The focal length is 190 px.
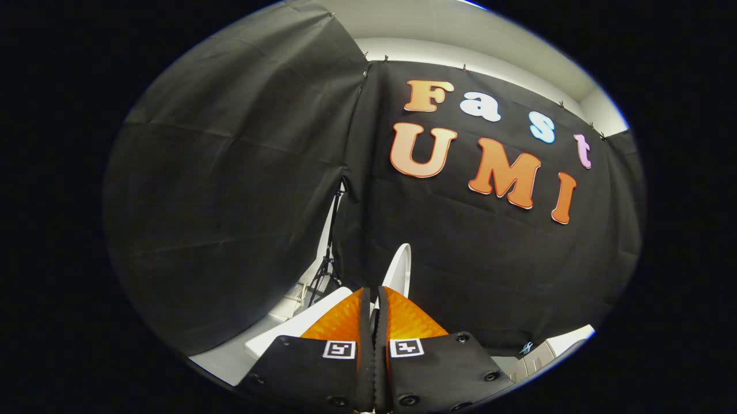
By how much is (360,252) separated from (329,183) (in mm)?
585

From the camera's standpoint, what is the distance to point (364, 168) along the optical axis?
111.4cm

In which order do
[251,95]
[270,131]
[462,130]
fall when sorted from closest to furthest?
[251,95] < [270,131] < [462,130]

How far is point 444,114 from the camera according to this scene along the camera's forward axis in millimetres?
846

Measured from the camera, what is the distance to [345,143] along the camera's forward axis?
1093mm

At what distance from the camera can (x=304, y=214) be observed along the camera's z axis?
101.5 centimetres

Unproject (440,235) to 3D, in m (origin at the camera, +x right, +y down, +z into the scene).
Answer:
(0.345, 0.155, 0.909)

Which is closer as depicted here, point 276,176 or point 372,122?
point 276,176

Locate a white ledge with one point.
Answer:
(553, 344)

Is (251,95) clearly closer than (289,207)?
Yes

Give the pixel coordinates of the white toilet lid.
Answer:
[402,265]

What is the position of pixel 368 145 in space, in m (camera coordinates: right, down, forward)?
(-0.035, -0.451, 1.078)

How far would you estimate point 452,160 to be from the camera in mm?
859

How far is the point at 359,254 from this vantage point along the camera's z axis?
49.65 inches

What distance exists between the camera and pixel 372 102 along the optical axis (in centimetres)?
99.9

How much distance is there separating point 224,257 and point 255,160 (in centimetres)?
49.8

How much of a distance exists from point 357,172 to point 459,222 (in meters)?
0.683

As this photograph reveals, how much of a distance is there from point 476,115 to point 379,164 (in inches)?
26.10

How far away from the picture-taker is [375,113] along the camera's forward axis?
1026mm

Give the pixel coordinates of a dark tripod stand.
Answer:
[327, 269]
